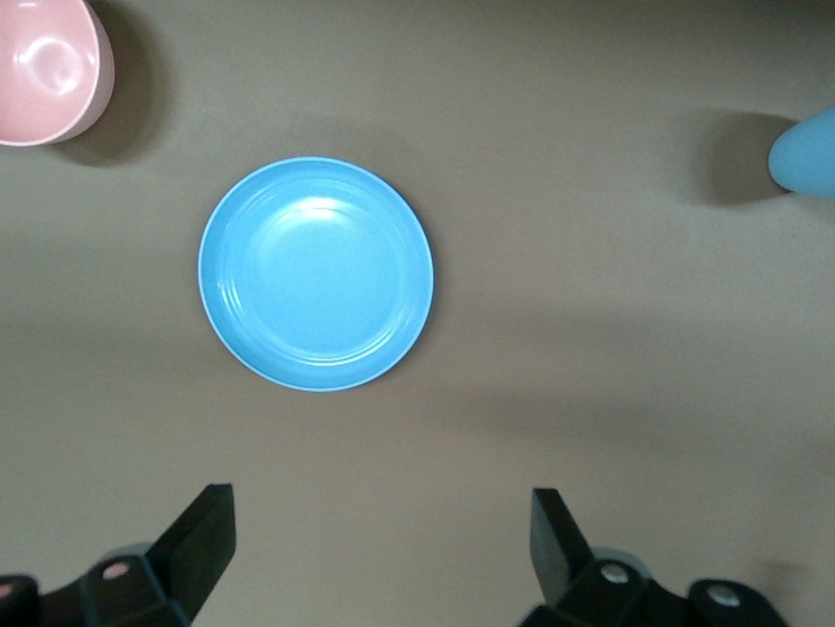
**Question:** Length of the straight line joining the pink bowl seen at (56,55) and the blue plate seen at (315,273) (meters)?
**Answer:** 0.268 m.

**Question:** Would the blue plate make it through a 0.095 m-wide passage? Answer yes or no.
**Answer:** No.

**Question:** What distance is the pink bowl from the camera at (meters)?
**Answer:** 0.404 m.

